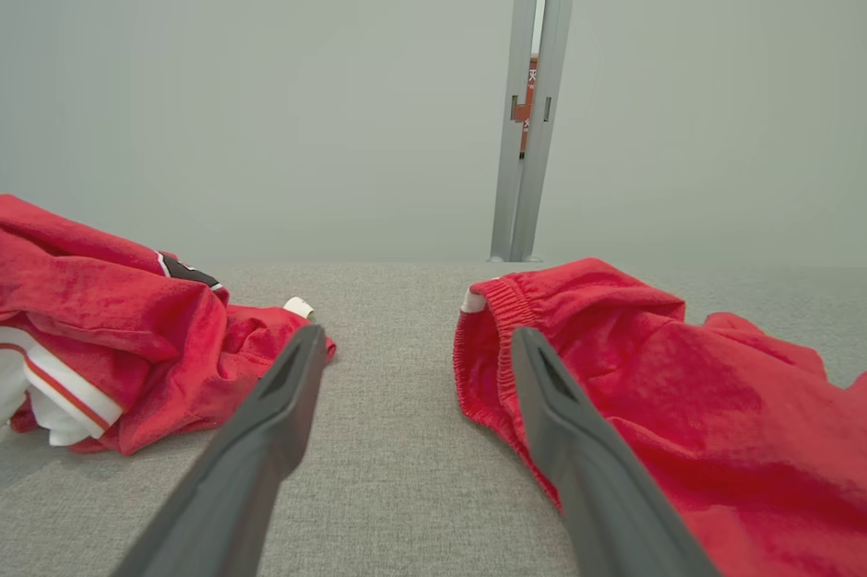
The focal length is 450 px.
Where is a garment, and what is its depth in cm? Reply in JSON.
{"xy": [69, 335], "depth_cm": 21.0}
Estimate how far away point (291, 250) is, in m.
0.779
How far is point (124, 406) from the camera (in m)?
0.238
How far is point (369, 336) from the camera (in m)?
0.341
